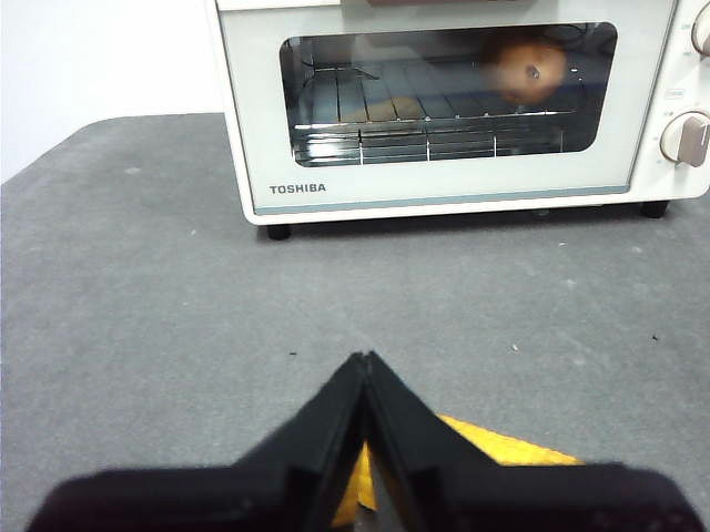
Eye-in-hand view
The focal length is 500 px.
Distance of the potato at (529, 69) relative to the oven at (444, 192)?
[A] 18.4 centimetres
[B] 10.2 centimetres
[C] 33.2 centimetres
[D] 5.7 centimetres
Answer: B
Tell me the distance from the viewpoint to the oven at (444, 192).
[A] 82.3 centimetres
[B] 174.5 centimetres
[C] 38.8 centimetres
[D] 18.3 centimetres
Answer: C
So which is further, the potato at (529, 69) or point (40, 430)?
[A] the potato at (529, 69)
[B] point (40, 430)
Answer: A
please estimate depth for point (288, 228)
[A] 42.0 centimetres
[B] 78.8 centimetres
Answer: A
